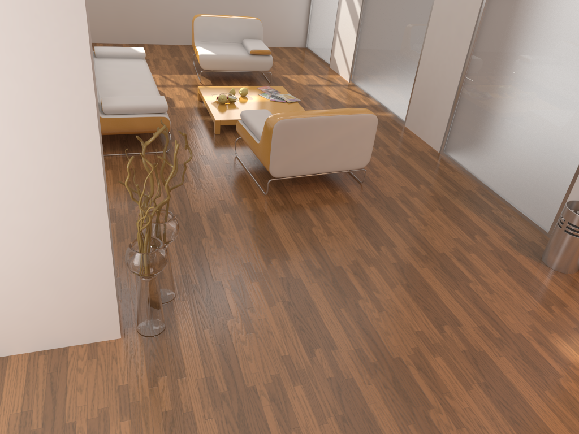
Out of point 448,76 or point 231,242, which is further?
point 448,76

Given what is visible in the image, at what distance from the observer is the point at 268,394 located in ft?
7.80

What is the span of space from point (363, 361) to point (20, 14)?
2145 mm

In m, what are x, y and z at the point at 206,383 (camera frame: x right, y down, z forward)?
(-0.40, 0.80, 2.40)

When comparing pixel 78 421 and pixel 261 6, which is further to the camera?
pixel 261 6

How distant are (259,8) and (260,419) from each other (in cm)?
684

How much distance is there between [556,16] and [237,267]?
9.59 feet

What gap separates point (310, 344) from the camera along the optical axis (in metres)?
2.68

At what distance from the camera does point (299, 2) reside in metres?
7.86

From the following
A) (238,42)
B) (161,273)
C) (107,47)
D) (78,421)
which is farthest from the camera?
(238,42)

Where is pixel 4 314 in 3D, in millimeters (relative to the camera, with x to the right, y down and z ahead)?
(-1300, 445, 2289)

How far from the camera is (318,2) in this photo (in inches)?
301

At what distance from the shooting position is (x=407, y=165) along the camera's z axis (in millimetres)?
4737

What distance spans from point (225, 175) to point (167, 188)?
1.93 meters

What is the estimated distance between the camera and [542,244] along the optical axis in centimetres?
378

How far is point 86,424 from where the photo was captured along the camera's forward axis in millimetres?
2153

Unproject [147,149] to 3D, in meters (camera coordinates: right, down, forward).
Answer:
(-1.27, -0.60, 4.47)

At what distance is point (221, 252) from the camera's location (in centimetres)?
329

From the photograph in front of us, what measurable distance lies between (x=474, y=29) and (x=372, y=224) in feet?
6.92

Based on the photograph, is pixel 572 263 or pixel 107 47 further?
pixel 107 47

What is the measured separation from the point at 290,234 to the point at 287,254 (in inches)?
9.5

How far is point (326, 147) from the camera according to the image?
12.9 feet

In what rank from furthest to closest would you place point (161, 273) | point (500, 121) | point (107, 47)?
point (107, 47)
point (500, 121)
point (161, 273)
